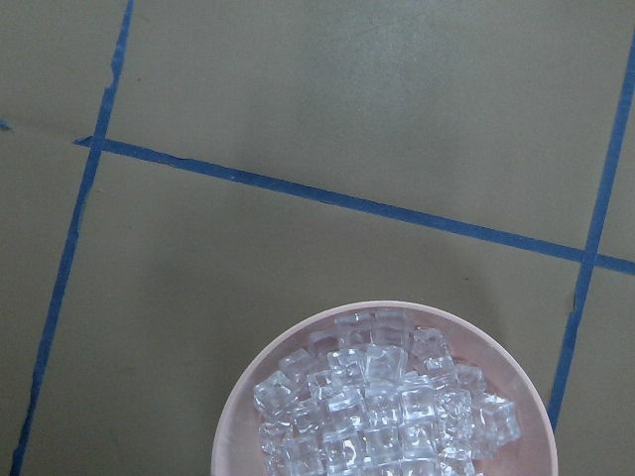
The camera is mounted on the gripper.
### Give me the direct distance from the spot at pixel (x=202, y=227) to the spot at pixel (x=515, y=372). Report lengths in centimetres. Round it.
25

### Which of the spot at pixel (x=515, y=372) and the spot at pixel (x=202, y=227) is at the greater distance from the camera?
spot at pixel (x=202, y=227)

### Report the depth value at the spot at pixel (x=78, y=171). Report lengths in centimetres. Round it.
37

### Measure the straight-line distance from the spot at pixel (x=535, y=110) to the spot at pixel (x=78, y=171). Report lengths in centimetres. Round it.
37

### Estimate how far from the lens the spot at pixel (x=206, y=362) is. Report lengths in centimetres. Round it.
37

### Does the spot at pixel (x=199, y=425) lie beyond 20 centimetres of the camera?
yep

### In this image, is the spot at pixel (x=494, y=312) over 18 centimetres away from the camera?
yep

